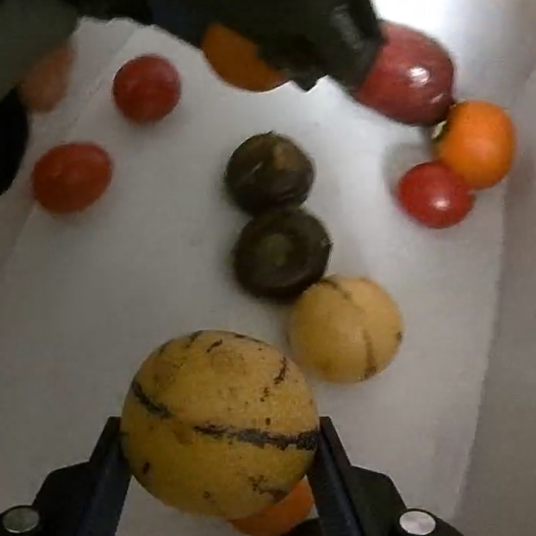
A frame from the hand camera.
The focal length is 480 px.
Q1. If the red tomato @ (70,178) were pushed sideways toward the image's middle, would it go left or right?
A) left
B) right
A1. B)

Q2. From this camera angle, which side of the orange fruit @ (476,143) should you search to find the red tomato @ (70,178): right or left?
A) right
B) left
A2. B)

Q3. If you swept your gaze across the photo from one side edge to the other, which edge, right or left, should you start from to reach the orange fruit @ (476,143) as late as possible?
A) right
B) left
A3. B)

